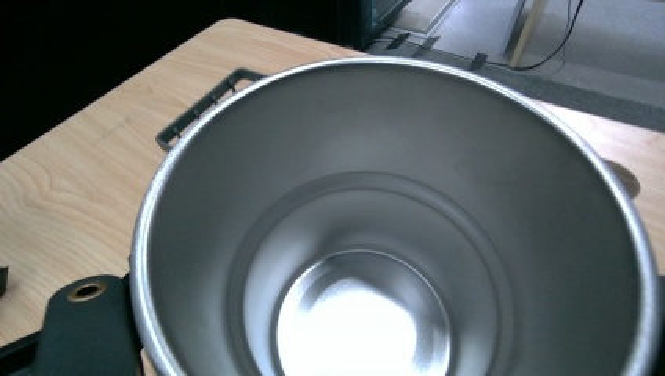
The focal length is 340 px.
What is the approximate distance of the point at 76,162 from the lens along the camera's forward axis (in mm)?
369

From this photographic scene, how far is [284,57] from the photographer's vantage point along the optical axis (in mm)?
459

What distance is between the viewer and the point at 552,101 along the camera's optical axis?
116.2 cm

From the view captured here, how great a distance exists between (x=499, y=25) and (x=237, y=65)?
50.64 inches

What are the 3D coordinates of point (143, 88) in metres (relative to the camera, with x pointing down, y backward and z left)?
(-0.129, -0.441, 0.245)

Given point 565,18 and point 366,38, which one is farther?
point 565,18

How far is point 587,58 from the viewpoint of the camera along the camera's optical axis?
1272 millimetres

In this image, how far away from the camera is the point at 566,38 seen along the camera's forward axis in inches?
52.73

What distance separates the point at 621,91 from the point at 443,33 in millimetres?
650

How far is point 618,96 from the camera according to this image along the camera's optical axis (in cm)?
114.6

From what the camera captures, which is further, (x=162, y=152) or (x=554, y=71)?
(x=554, y=71)

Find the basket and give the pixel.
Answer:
[206, 102]

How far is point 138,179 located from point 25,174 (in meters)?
0.136

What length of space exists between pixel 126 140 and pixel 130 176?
0.061 m

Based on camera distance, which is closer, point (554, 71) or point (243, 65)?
point (243, 65)

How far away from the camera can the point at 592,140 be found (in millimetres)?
323

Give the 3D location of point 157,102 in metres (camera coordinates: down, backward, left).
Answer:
(-0.105, -0.420, 0.216)

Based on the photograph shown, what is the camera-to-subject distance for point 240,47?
483mm
